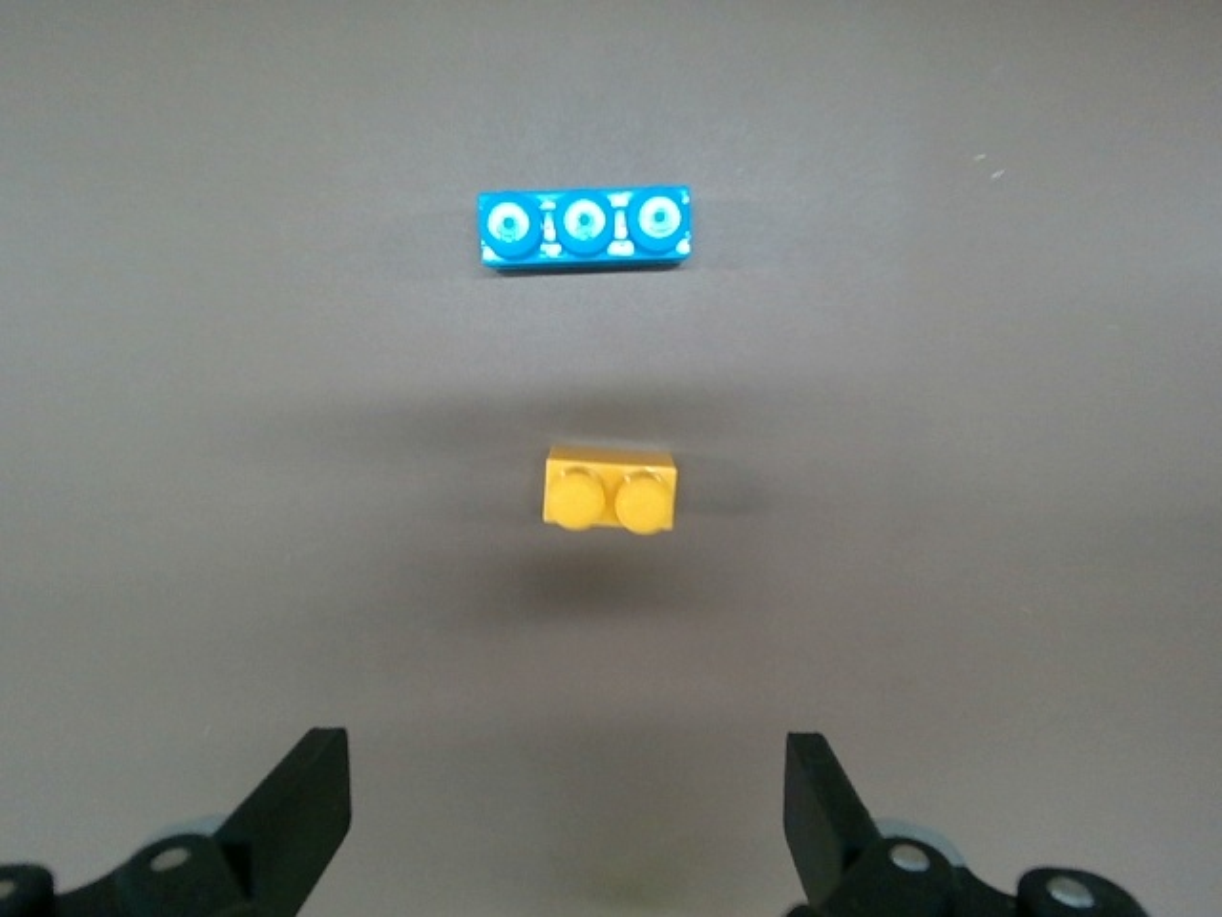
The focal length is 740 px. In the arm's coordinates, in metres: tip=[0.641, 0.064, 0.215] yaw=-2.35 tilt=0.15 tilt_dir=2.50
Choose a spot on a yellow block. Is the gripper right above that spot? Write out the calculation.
Yellow block: at (611, 491)
Going straight down, the gripper lands at: (585, 512)
Error right in the picture: about 0.012 m
Error up in the picture: about 0.006 m
Picture right, in the arm's axes = (cos(yaw), sin(yaw)) = (cos(-2.35), sin(-2.35)) = (-0.703, -0.711)
Picture up, in the arm's axes = (-sin(yaw), cos(yaw)) = (0.711, -0.703)
Move = error right * picture right + error up * picture up = 0.012 * (-0.703, -0.711) + 0.006 * (0.711, -0.703) = (-0.004, -0.013) m
Goal = tip + move = (0.641, 0.064) + (-0.004, -0.013) = (0.637, 0.051) m
Distance to move = sqrt((-0.004)^2 + (-0.013)^2) = 0.014 m
Lined up (within 0.02 m)? 0.014 < 0.02, so yes
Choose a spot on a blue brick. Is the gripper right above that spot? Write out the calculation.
Blue brick: at (583, 232)
Going straight down, the gripper lands at: (585, 512)
Error right in the picture: about 0.004 m
Error up in the picture: about 0.123 m
Picture right, in the arm's axes = (cos(yaw), sin(yaw)) = (cos(-2.35), sin(-2.35)) = (-0.703, -0.711)
Picture up, in the arm's axes = (-sin(yaw), cos(yaw)) = (0.711, -0.703)
Move = error right * picture right + error up * picture up = 0.004 * (-0.703, -0.711) + 0.123 * (0.711, -0.703) = (0.085, -0.089) m
Goal = tip + move = (0.641, 0.064) + (0.085, -0.089) = (0.726, -0.025) m
Distance to move = sqrt(0.085^2 + (-0.089)^2) = 0.123 m
Lined up (within 0.02 m)? 0.123 >= 0.02, so no
